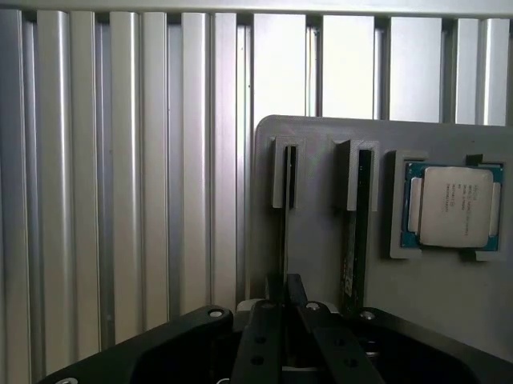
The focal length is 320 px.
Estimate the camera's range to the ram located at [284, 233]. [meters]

0.165 m, roughly.

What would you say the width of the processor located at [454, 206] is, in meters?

I'd estimate 0.051 m.

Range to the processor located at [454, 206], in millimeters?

Maybe 162 mm.

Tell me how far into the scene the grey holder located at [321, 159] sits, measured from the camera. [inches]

The depth is 6.9 in.

